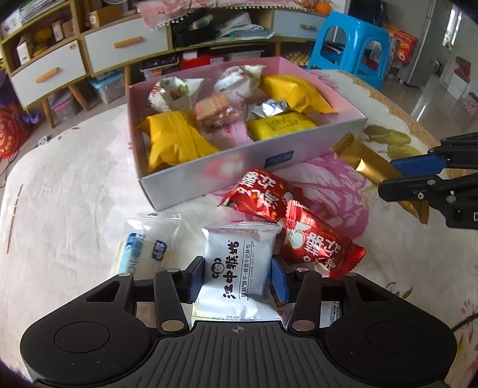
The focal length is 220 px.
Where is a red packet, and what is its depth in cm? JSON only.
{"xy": [311, 240], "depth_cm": 15.7}
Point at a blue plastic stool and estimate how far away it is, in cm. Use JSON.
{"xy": [361, 32], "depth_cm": 69.4}
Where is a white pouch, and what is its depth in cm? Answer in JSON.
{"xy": [148, 243], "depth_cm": 16.2}
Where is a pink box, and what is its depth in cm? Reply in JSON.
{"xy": [175, 185], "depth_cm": 17.9}
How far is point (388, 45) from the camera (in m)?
0.757
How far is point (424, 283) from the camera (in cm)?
15.5
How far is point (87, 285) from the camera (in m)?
0.153
